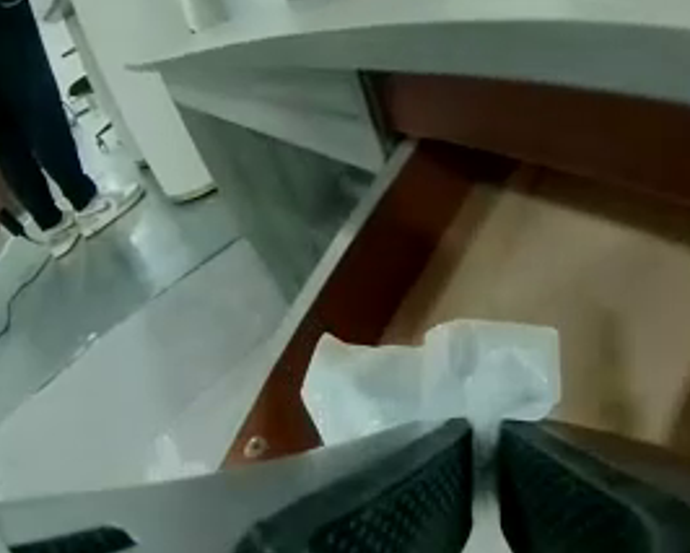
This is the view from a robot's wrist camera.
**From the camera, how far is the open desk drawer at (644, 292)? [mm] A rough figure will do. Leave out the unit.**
138

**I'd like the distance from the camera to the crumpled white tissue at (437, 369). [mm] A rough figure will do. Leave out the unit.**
120

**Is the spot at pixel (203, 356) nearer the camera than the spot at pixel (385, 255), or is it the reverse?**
spot at pixel (385, 255)

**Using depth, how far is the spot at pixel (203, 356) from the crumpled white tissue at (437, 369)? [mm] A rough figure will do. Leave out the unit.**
1022

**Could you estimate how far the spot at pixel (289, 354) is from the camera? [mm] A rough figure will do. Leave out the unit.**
191

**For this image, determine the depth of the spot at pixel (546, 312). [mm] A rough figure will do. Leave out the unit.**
167

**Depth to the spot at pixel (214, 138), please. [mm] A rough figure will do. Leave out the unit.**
732

